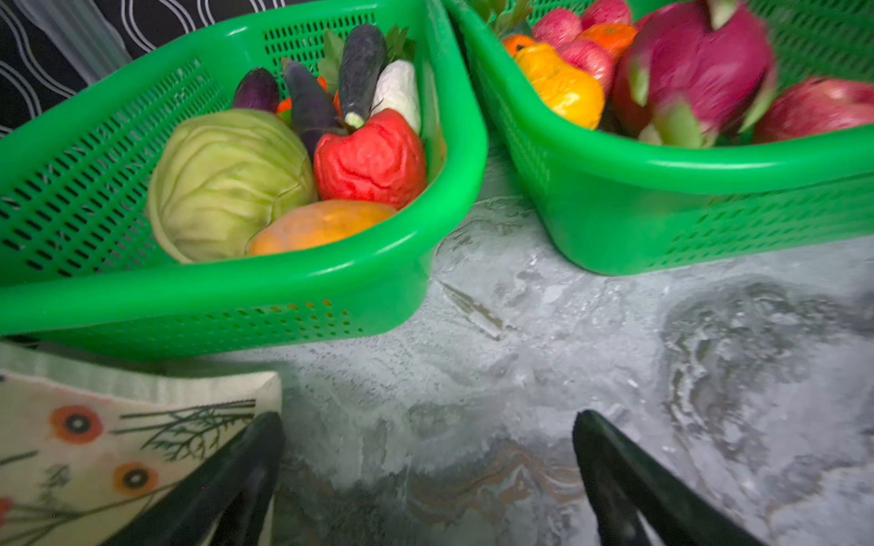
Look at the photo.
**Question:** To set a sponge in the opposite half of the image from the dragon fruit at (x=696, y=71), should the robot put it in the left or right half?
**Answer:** Left.

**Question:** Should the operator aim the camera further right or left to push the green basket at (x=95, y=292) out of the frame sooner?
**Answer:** Right.

